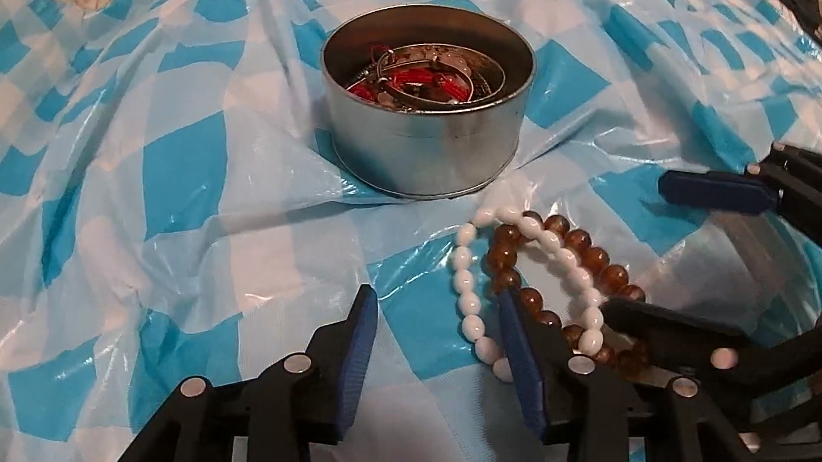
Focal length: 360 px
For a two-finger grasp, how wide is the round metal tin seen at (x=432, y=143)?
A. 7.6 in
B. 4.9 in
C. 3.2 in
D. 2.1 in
C

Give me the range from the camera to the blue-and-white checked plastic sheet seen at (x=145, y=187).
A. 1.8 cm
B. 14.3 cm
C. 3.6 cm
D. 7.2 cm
B

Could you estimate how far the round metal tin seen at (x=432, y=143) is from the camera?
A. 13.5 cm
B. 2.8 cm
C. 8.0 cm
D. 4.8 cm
A

